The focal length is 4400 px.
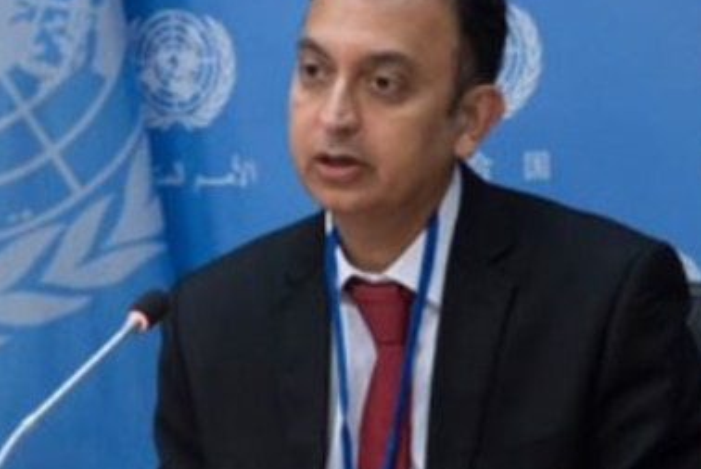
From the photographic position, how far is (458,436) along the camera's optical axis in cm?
580

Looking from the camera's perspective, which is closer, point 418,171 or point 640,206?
point 418,171

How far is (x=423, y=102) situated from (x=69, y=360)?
1.60 meters

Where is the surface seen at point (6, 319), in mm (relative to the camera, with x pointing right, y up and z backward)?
(-587, -146, -7496)

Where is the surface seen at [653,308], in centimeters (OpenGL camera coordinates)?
(40, -10, -587)

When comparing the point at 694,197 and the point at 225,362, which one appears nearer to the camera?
the point at 225,362

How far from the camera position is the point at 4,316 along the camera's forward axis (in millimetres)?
7496

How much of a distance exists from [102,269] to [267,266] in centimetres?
131

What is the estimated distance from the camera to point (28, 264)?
7.50 meters

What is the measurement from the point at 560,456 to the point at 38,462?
1.87 metres

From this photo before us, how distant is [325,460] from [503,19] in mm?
815

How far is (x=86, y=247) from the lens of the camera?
24.8 ft

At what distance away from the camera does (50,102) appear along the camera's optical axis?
7.50m

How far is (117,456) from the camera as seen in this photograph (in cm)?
753

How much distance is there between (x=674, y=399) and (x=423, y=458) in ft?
1.11

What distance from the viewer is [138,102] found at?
7688 millimetres

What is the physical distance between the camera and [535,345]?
19.4 ft

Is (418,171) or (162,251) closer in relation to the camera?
(418,171)

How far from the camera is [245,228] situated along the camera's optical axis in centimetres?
803

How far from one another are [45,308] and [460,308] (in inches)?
66.6

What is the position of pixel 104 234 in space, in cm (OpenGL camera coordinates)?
(-42, 0, -759)
